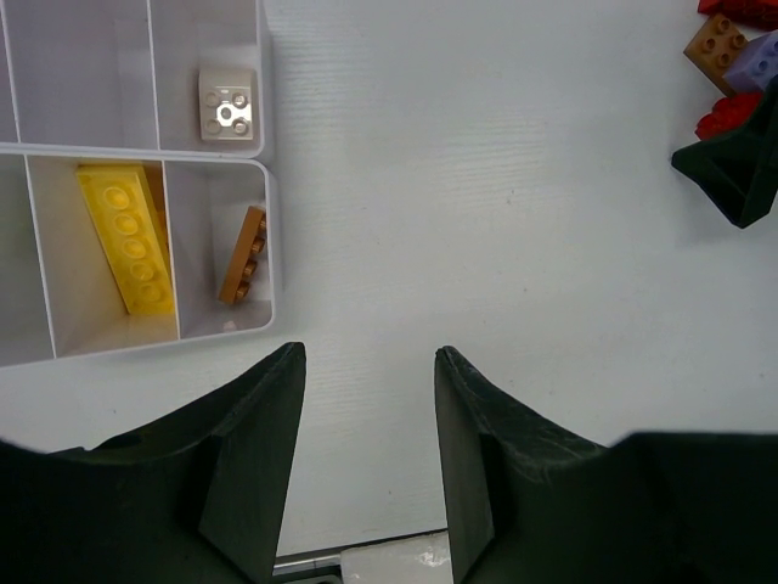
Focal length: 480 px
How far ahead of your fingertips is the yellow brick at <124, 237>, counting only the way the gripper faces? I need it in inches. About 4.5 in.
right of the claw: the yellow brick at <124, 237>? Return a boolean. False
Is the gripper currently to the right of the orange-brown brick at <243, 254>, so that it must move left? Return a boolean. True
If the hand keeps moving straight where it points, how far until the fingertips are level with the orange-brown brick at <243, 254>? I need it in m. About 0.127 m.
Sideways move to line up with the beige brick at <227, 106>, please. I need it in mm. Left 92 mm.
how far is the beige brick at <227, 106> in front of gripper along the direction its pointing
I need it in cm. About 19.4 cm.
